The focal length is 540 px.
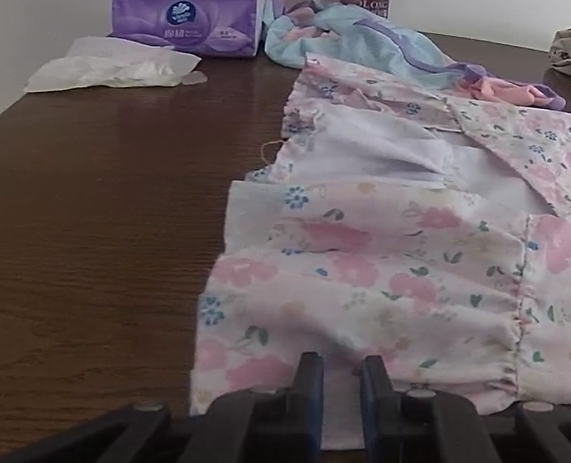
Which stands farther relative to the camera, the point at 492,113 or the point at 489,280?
the point at 492,113

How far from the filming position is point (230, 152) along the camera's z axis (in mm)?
322

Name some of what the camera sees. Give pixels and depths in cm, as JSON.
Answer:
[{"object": "brown wooden table", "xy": [15, 262], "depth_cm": 22.5}]

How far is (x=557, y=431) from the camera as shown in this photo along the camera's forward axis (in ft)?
0.257

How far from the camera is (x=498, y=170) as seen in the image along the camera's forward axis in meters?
0.305

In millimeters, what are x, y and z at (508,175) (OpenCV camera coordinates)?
(133, -35, 301)

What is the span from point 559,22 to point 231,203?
0.644m

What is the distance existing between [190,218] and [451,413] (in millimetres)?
189

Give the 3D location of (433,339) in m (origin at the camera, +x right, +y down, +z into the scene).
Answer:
(0.051, 0.038, 0.178)

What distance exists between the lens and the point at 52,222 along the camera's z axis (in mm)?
253

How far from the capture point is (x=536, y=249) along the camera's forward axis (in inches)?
8.47

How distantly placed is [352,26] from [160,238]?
1.107ft

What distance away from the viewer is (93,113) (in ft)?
1.219

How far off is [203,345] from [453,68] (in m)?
0.398

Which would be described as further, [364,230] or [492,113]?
[492,113]

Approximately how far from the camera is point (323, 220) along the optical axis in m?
0.210

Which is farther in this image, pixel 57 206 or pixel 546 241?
pixel 57 206

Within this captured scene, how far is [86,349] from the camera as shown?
18.5 cm
